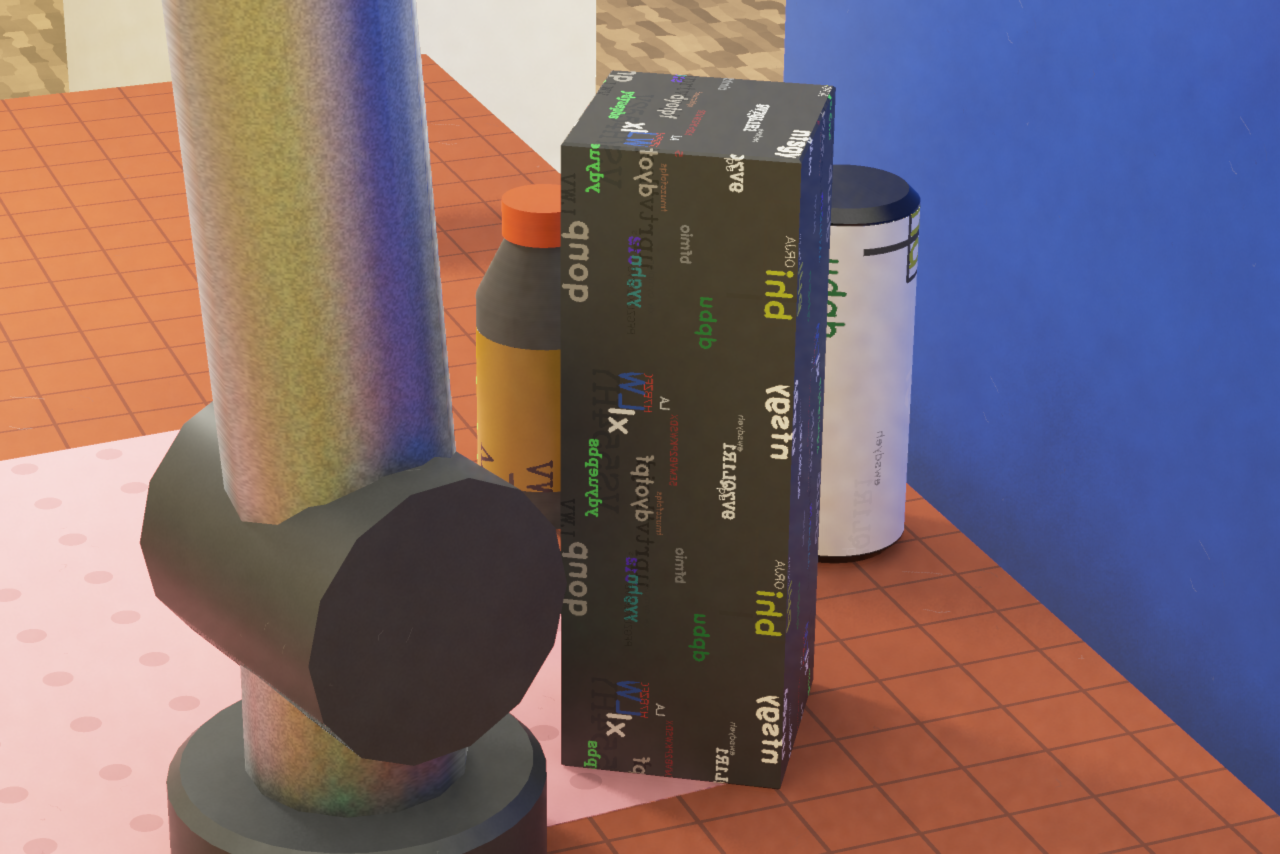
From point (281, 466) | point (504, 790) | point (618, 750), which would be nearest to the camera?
point (281, 466)

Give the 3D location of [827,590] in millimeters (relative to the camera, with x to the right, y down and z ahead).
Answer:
(65, 57, 1063)

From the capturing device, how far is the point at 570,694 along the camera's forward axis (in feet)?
3.083

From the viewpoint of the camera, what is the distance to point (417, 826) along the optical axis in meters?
0.852

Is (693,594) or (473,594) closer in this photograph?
(473,594)

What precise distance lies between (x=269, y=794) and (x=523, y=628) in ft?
0.294

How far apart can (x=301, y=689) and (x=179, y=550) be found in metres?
0.064

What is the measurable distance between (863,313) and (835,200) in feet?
0.131

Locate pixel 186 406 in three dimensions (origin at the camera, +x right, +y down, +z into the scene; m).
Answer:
(-0.179, -0.008, 1.201)

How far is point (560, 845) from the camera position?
0.910 metres

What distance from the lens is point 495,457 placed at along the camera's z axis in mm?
1099

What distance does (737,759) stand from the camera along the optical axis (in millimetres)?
937

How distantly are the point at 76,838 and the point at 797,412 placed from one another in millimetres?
250

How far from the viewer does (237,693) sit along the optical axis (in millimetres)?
991

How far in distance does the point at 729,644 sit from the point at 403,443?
0.153 m

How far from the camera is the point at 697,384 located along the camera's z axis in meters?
0.889

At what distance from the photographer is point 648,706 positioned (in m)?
0.936

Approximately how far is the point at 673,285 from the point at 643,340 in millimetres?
20

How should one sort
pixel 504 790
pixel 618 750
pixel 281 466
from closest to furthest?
1. pixel 281 466
2. pixel 504 790
3. pixel 618 750

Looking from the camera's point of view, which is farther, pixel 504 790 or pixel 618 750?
pixel 618 750

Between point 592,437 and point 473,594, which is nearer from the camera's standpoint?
point 473,594

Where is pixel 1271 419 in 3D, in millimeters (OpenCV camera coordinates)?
(270, -3, 1303)

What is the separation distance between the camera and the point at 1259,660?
134.1 cm
